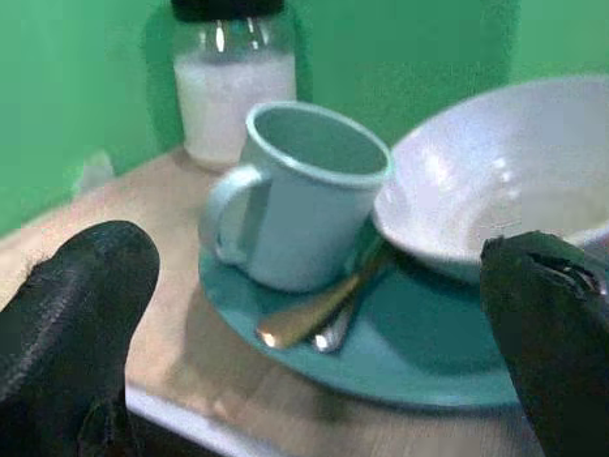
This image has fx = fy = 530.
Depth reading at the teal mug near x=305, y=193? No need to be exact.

Roughly 235 millimetres

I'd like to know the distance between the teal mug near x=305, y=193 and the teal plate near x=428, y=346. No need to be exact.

Roughly 89 millimetres

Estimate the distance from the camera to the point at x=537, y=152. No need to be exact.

Roughly 302 millimetres

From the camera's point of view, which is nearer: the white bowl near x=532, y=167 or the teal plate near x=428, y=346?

The teal plate

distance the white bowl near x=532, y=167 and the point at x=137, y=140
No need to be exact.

Roughly 294 millimetres

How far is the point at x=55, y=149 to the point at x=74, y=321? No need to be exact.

Roughly 343 millimetres

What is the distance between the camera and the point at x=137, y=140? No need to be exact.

Roughly 423 millimetres

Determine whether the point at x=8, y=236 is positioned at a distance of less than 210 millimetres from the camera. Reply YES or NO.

NO

